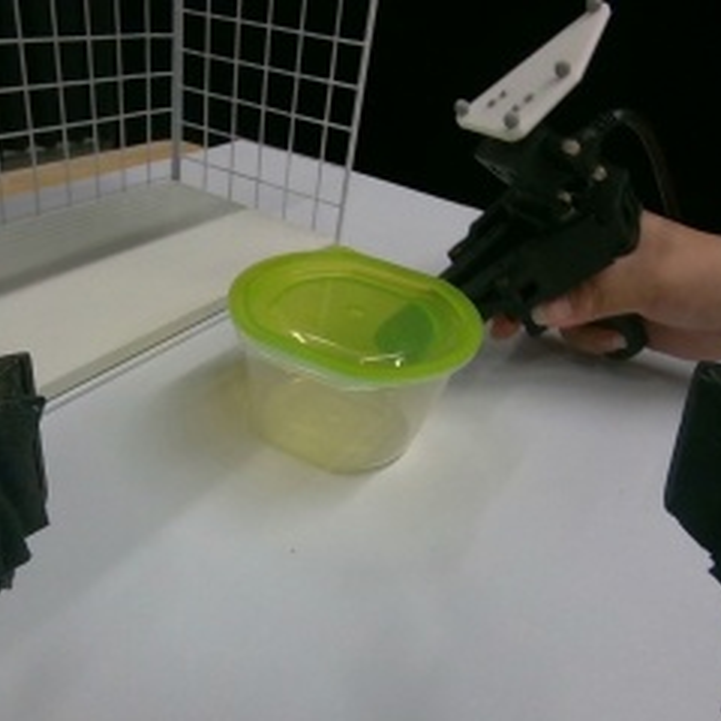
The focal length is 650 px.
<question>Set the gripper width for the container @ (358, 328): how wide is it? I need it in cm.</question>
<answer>8.5 centimeters.</answer>
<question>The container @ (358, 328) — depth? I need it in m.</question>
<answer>0.309 meters.</answer>
